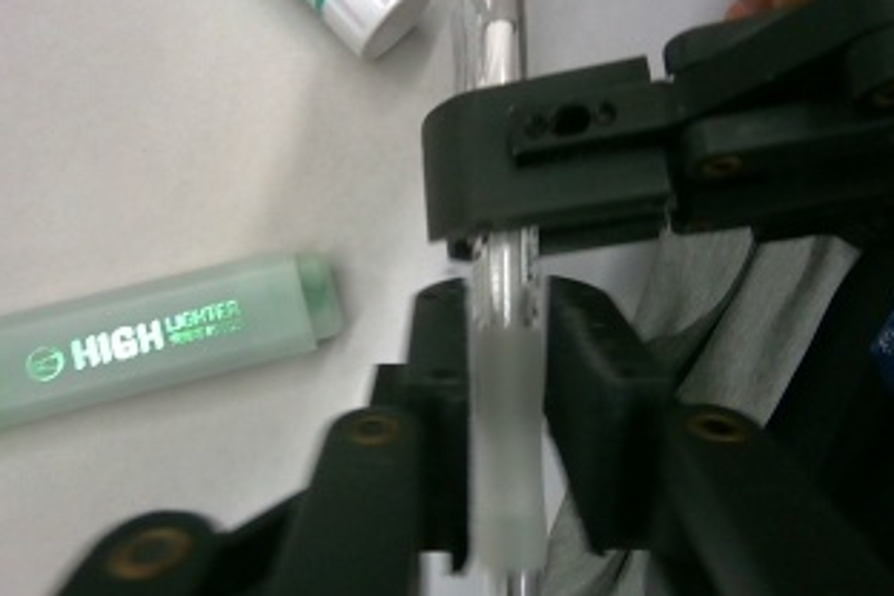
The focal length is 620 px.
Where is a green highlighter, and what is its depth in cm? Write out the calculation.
Location: (15, 368)
Edges: (76, 302), (99, 402)
Size in the image = √((99 - 76)² + (402 - 302)²) = 103 px
Actual size ≈ 2.3 cm
Depth = focal length · actual size / size in the image = 620 · 2.3 / 103 = 13.8 cm
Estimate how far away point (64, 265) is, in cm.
14.8
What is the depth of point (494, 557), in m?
0.084
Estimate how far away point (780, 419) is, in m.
0.303
